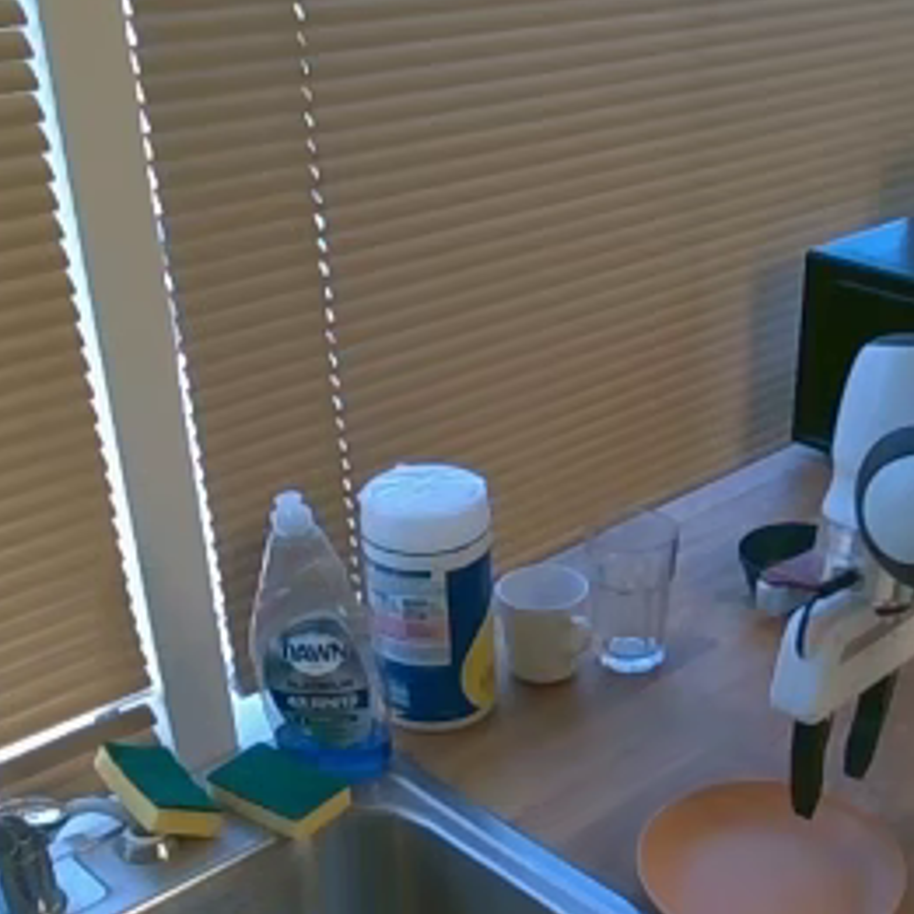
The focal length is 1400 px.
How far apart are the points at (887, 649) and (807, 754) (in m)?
0.10
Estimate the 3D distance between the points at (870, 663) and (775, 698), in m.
0.09
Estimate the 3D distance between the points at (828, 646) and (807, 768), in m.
0.12
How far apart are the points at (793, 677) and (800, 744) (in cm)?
8.1
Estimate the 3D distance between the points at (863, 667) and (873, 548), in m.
0.17
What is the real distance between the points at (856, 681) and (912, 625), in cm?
8.7
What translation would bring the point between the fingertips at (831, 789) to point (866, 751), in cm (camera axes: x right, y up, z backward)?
3.1, 2.8, -1.7
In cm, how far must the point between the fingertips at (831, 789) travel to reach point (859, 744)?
4.7
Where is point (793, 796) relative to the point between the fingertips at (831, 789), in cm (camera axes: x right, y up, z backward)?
-3.6, -0.1, 3.6
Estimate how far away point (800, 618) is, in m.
0.93
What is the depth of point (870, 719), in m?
1.08
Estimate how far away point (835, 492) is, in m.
0.97
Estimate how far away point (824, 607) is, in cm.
94.5
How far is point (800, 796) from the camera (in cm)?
103.4
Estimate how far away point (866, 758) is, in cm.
109.4
